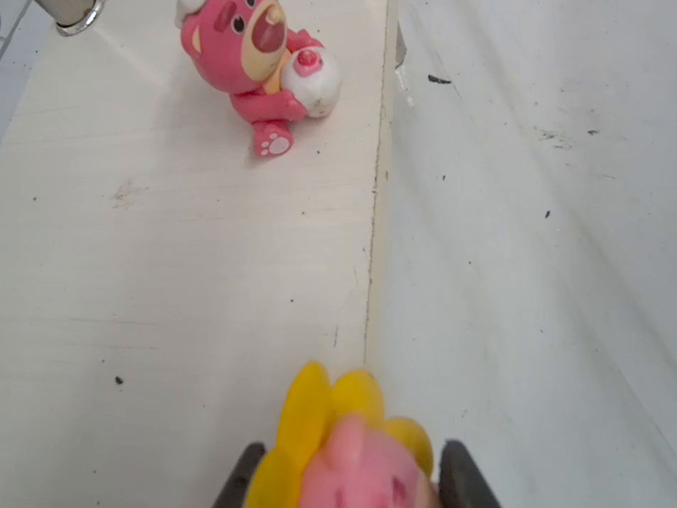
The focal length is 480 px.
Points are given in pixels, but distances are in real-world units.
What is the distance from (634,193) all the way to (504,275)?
65 millimetres

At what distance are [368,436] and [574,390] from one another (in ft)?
0.432

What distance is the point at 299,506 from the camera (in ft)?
0.262

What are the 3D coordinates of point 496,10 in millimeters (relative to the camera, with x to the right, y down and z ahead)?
(88, -128, 251)

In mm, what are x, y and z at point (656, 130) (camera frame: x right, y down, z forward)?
(143, -52, 203)

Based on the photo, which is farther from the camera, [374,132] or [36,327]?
[36,327]

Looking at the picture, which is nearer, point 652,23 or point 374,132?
point 374,132

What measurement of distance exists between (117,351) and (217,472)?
0.188ft

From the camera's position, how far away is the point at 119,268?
7.46 inches

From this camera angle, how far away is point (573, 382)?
186 millimetres

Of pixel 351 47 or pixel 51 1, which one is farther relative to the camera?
pixel 51 1

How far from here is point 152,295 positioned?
0.181 metres

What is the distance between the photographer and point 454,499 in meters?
0.084

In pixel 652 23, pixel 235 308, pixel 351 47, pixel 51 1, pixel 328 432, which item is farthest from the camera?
pixel 51 1

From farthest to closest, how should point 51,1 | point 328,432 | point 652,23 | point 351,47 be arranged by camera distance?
point 51,1
point 652,23
point 351,47
point 328,432

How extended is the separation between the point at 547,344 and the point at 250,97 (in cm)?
14.6

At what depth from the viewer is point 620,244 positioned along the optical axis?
194mm

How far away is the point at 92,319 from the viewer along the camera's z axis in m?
0.186

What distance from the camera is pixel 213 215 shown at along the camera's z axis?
184mm

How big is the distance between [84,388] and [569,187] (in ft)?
0.682

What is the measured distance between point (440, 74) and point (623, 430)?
0.571 feet

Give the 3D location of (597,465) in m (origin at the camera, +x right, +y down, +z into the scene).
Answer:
(0.093, 0.070, 0.176)

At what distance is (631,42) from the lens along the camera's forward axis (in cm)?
22.0
